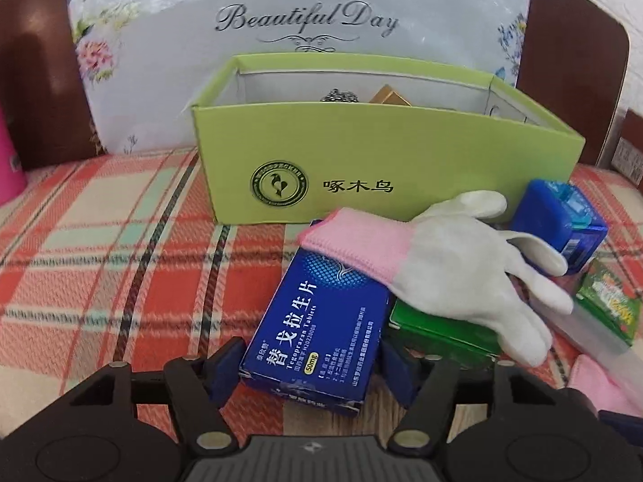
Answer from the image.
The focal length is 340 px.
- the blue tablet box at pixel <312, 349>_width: 5.3 cm
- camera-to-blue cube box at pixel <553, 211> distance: 17.7 cm
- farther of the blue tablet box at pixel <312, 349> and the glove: the glove
